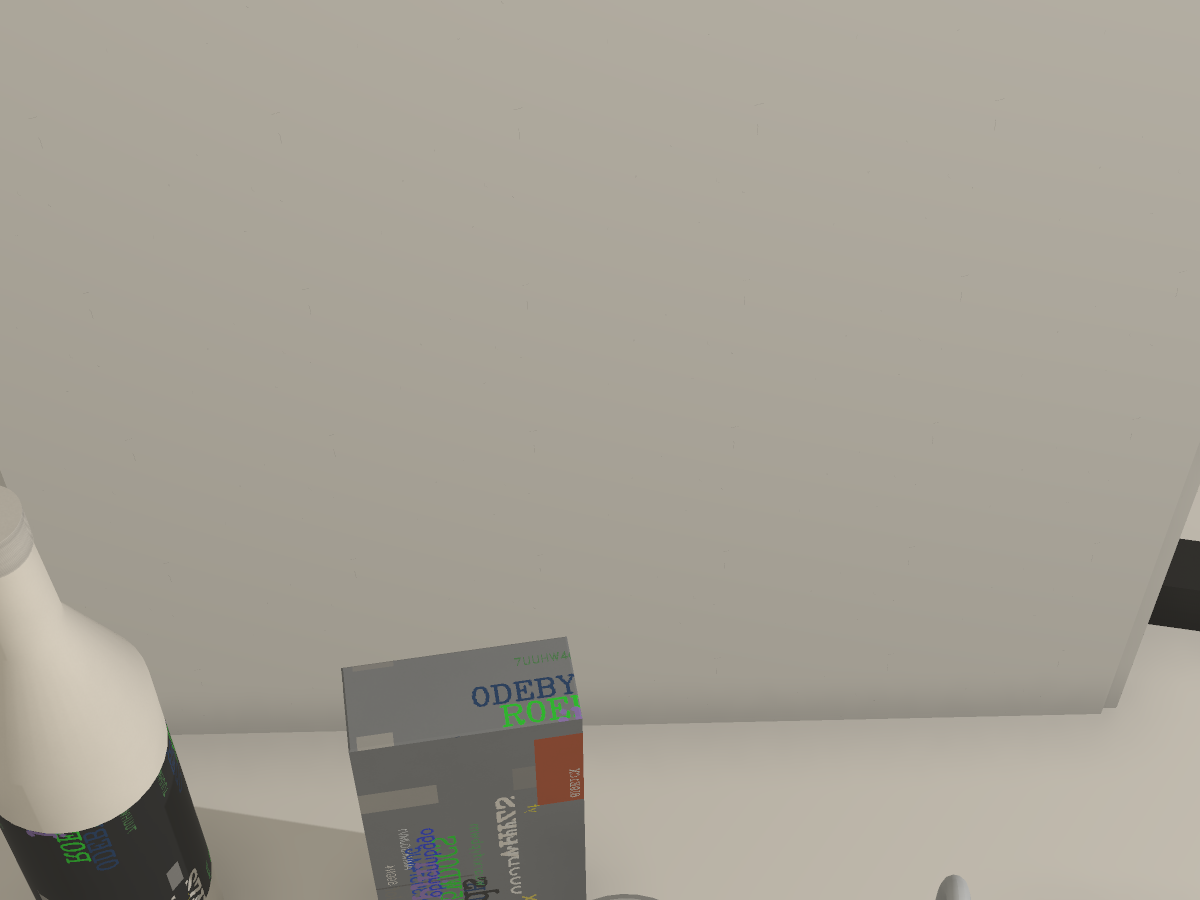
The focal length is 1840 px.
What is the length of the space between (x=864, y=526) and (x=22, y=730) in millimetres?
365

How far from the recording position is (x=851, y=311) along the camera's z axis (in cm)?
71.6

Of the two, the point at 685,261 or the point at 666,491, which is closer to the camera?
the point at 685,261

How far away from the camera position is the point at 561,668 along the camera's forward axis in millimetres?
728

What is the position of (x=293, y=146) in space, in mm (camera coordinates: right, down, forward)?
(-108, -107, 649)

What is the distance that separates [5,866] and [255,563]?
0.675ft

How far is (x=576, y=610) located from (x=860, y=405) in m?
0.182

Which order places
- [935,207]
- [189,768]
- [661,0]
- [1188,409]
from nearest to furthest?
[661,0], [935,207], [1188,409], [189,768]

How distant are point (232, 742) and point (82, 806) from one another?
0.702 ft

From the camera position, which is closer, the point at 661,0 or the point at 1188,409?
the point at 661,0

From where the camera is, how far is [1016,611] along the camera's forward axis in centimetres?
86.8

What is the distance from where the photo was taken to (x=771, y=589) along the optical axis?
0.851m

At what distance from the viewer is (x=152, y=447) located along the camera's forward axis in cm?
76.7

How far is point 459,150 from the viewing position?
0.652 m

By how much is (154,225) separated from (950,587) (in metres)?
0.399

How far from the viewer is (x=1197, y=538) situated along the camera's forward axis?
1.012 metres

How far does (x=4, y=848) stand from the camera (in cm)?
88.9

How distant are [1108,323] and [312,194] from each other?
31.3cm

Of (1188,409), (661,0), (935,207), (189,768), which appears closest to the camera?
(661,0)

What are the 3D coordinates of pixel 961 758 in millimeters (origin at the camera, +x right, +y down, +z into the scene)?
(181, 154, 920)

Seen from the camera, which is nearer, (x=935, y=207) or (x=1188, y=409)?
(x=935, y=207)

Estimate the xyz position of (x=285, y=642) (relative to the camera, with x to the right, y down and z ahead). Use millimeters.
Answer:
(-149, 91, 873)

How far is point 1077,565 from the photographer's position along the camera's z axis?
843 millimetres
